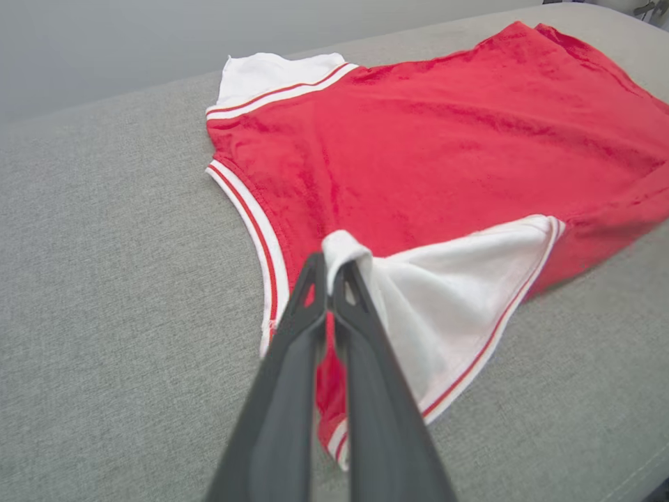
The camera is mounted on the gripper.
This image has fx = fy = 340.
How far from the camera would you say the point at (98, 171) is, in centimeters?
25 cm

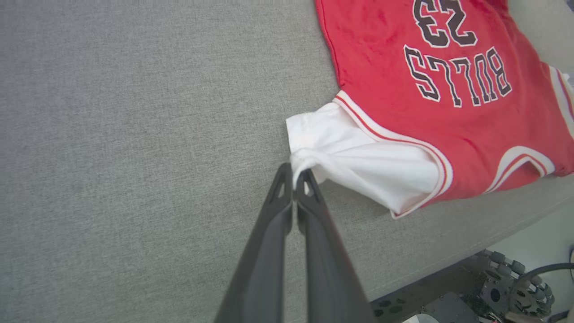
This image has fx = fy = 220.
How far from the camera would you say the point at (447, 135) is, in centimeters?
21 cm

